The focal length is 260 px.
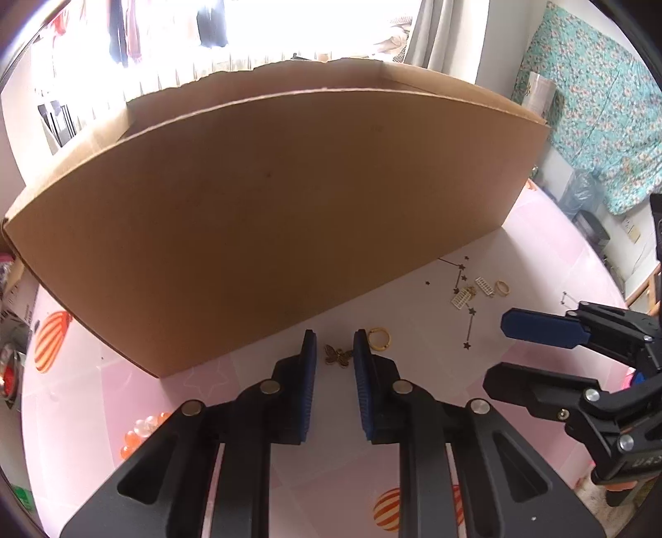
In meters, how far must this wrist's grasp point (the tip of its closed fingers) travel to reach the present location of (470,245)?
0.13

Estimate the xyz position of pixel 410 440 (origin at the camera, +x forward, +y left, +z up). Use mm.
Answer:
(56, -21, -43)

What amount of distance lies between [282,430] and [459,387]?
0.09m

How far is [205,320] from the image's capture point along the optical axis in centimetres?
9.1

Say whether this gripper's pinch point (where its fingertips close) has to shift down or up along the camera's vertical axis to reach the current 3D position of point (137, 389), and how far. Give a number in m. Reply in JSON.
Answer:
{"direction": "down", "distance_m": 0.027}

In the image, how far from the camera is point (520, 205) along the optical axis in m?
0.23

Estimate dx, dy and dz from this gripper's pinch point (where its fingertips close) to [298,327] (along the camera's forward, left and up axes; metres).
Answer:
(0.002, 0.018, 0.009)

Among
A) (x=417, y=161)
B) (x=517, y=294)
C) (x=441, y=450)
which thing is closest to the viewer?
(x=441, y=450)

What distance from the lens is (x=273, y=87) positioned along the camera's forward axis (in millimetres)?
193

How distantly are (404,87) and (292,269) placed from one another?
258mm

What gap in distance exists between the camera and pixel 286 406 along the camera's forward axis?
0.07 m

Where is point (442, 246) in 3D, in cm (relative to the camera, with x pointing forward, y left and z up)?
(15.1, -7.1, 2.1)

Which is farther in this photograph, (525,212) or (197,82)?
(525,212)

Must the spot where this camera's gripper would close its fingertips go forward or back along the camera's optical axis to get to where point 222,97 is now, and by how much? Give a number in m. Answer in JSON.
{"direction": "forward", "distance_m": 0.046}

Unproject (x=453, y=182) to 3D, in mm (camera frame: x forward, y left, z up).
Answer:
(102, -56, 44)

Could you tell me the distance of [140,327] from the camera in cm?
7.5

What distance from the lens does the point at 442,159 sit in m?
0.09

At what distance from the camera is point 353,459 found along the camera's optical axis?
92 mm

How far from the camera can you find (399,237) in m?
0.12

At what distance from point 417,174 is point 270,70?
0.681 feet

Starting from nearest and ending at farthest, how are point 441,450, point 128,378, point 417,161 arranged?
point 441,450
point 417,161
point 128,378

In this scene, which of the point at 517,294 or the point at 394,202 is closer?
the point at 394,202

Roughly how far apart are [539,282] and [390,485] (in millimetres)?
185

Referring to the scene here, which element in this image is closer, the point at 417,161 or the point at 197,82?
the point at 417,161

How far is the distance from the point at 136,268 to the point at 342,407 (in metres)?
0.10

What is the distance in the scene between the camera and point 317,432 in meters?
0.10

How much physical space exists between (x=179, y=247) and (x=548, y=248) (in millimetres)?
288
